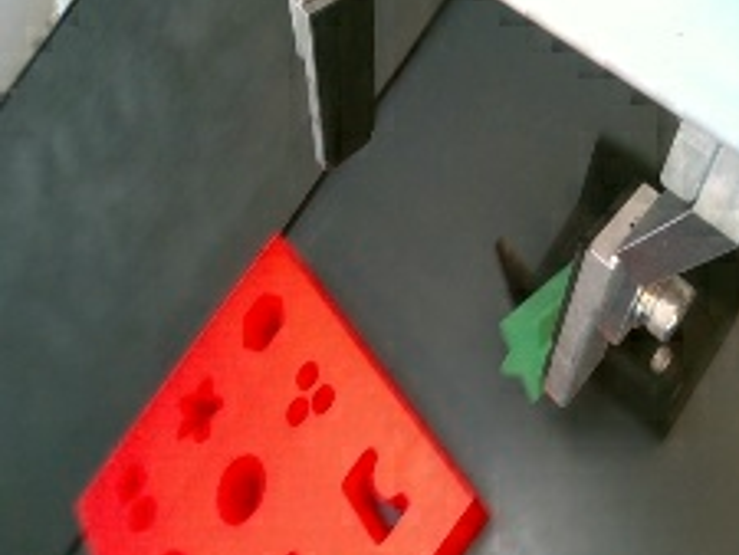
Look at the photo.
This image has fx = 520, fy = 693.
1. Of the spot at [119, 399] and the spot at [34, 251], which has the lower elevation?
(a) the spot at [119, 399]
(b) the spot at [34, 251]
(a)
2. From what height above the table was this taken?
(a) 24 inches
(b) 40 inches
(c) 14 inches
(c)
